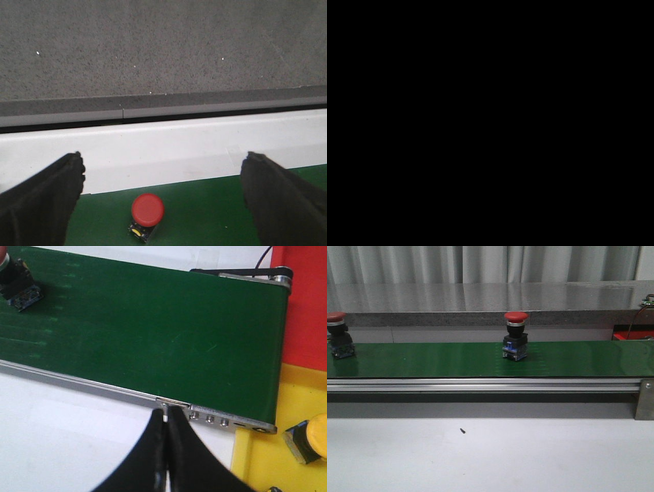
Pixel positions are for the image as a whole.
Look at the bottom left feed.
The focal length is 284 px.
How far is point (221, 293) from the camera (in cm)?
31.1
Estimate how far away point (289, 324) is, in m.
0.37
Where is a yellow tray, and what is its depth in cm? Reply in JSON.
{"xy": [304, 400], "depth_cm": 32.8}
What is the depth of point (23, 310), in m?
0.32
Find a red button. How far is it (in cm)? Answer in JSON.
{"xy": [4, 270], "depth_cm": 27.0}
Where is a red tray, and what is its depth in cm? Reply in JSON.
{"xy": [322, 296], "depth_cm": 37.9}
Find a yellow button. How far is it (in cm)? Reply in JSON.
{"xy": [322, 437], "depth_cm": 24.2}
